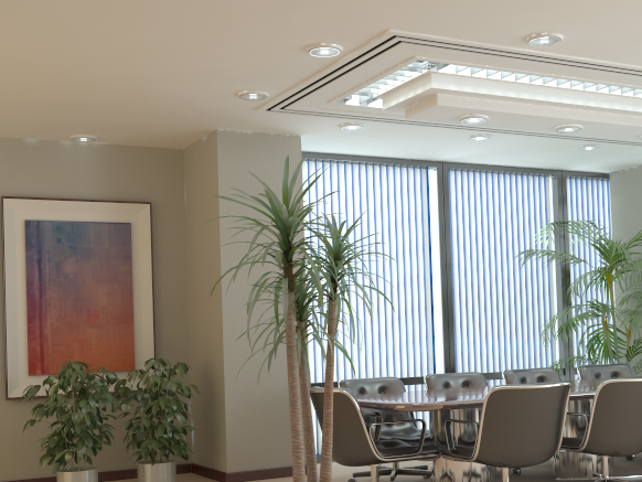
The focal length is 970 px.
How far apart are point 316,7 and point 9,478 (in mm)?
5112

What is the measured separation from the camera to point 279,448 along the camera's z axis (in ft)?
27.8

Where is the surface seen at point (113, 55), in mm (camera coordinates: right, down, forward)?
(-1313, -1169, 6411)

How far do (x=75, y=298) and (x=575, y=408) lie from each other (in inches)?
175

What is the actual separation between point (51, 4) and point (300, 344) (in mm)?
2421

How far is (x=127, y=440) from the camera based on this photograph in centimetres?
810

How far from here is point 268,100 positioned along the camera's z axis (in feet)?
25.0

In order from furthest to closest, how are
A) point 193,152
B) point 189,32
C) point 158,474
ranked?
point 193,152
point 158,474
point 189,32

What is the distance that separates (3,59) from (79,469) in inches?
131

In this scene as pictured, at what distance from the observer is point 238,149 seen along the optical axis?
28.3 ft

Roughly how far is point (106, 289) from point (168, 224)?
2.79 feet

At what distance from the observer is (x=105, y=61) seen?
6.53 m

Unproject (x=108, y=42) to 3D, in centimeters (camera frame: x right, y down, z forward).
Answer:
(-128, -120, 614)

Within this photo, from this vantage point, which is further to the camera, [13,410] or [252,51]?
[13,410]

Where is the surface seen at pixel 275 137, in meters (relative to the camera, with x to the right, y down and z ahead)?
(-0.40, -0.91, 8.80)

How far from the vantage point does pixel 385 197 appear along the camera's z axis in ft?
33.2

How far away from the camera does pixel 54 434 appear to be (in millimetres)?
7937

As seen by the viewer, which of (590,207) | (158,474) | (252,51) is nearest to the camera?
(252,51)

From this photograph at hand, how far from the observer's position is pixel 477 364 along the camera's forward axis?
1037 cm

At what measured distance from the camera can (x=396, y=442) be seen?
709 cm

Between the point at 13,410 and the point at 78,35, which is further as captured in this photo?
the point at 13,410

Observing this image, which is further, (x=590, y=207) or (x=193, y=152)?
(x=590, y=207)

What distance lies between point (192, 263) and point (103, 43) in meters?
3.30
